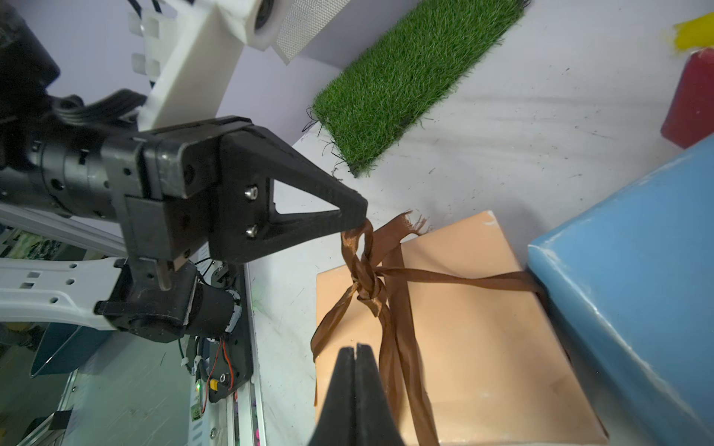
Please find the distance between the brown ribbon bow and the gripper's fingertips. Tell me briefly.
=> About 9.3 centimeters straight-line.
